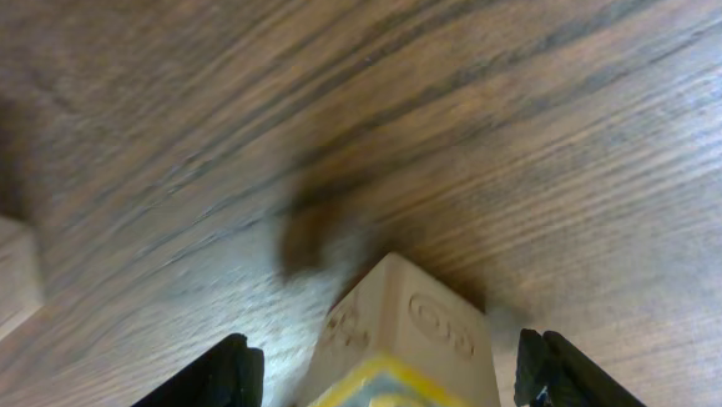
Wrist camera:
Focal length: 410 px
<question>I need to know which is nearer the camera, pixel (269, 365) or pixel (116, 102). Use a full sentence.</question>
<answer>Of pixel (269, 365) and pixel (116, 102), the camera is closer to pixel (116, 102).</answer>
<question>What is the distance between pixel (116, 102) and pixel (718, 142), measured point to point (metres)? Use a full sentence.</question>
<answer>The distance from pixel (116, 102) to pixel (718, 142) is 0.123 m.</answer>
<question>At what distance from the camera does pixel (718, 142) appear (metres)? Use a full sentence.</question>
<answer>From the lens, pixel (718, 142) is about 0.076 m away.</answer>
